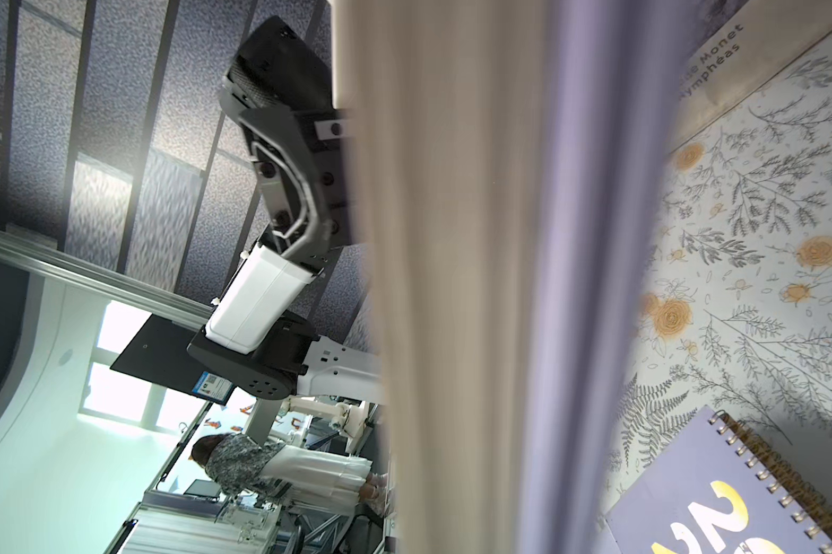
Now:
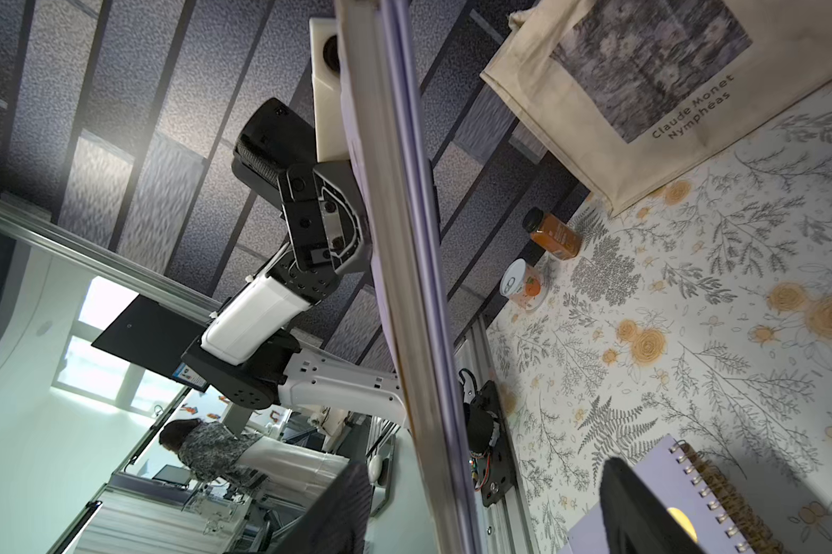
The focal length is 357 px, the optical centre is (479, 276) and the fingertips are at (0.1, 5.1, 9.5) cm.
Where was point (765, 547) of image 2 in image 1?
[823, 514]
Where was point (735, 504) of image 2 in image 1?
[785, 472]
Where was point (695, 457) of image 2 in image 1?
[736, 426]
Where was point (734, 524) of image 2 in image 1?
[788, 492]
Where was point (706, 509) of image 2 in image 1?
[755, 479]
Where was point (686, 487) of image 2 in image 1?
[730, 458]
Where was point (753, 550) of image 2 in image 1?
[812, 518]
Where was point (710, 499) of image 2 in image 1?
[758, 468]
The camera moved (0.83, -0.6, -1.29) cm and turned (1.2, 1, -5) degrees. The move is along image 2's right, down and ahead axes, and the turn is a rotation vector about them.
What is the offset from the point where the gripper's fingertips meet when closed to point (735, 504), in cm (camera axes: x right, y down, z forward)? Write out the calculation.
In image 1: (785, 472)
Lens distortion: small
Without the rotation = (785, 472) rotated by (-1.2, -1, 5) degrees = (760, 505)
Shift in x = 760 − 735 = 25 px
Pixels from centre = 760 − 479 = 281 px
Depth = (focal length × move right − pixels from centre × move ahead) ÷ shift = (357 × 0.83 − 281 × (-1.29)) ÷ 25 = (296.31 − (-362.49)) ÷ 25 = 658.8 ÷ 25 = 26.4 cm
Right of the camera ≈ 19.0 cm
Down from the camera ≈ 15.8 cm
Offset = (right, down, depth) − fingertips = (19.0, 15.8, 26.4) − (0.1, 5.1, 9.5) = (18.9, 10.7, 16.9) cm
Between the fingers? no
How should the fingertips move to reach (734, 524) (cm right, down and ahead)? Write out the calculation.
In image 1: (788, 492)
Lens distortion: small
Without the rotation = (788, 492) rotated by (-1.2, -1, 5) degrees = (761, 525)
Shift in x = 761 − 734 = 27 px
Pixels from centre = 761 − 479 = 282 px
Depth = (focal length × move right − pixels from centre × move ahead) ÷ shift = (357 × 0.83 − 282 × (-1.29)) ÷ 27 = (296.31 − (-363.78)) ÷ 27 = 660.09 ÷ 27 = 24.4 cm
Right of the camera ≈ 17.4 cm
Down from the camera ≈ 15.9 cm
Offset = (right, down, depth) − fingertips = (17.4, 15.9, 24.4) − (0.1, 5.1, 9.5) = (17.3, 10.8, 14.9) cm
Between the fingers? no
